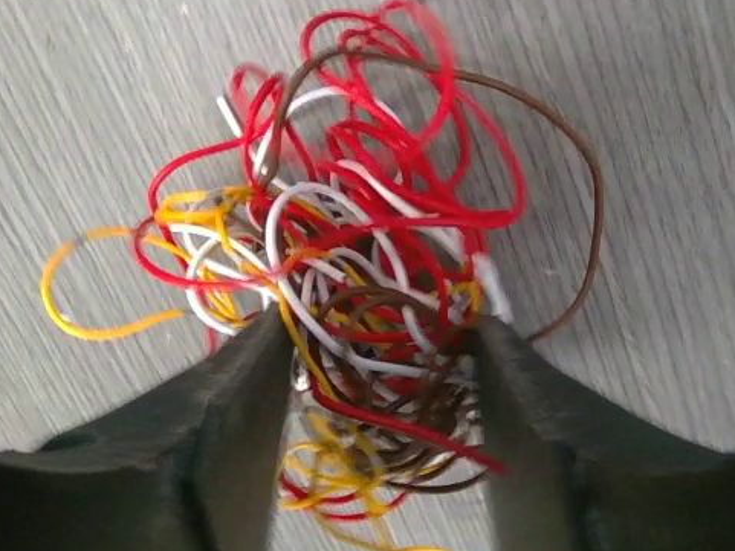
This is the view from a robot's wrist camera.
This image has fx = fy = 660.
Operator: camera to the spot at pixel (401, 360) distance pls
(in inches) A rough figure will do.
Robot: 5 inches
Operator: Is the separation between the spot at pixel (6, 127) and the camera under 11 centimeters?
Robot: no
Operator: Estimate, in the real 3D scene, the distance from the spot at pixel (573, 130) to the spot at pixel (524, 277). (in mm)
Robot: 39 millimeters
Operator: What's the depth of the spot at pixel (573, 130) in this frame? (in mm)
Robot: 152 millimeters
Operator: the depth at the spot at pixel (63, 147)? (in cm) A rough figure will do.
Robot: 18 centimeters
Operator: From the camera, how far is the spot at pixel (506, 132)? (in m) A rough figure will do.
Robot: 0.16 meters
